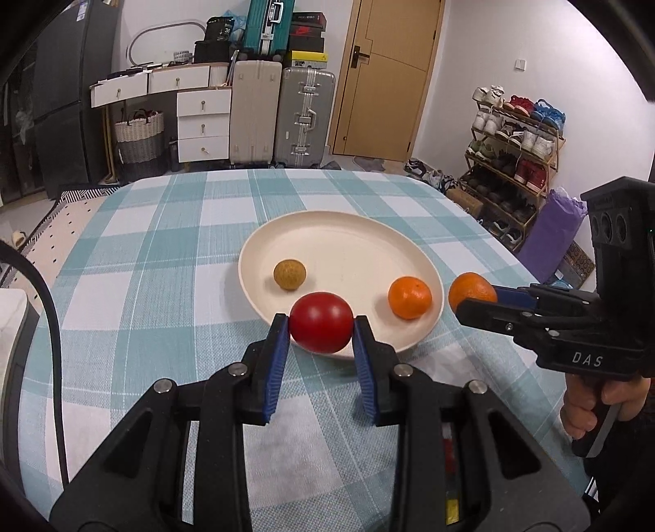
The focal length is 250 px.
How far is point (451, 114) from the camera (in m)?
2.242
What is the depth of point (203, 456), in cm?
3.8
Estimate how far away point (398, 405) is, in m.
0.064
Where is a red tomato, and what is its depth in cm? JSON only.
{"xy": [321, 322], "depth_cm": 11.3}
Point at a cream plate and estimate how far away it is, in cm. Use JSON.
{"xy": [351, 255], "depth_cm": 31.7}
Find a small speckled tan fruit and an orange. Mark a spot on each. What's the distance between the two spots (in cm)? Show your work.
Small speckled tan fruit: pixel (290, 274), depth ≈ 24.6 cm
Orange: pixel (410, 296), depth ≈ 23.4 cm
Offset in the image plane ≈ 12.0 cm
Depth offset = 24.6 − 23.4 = 1.2 cm
Distance = √(offset in the image plane² + depth offset²) = √(12.0² + 1.2²) = 12.1 cm
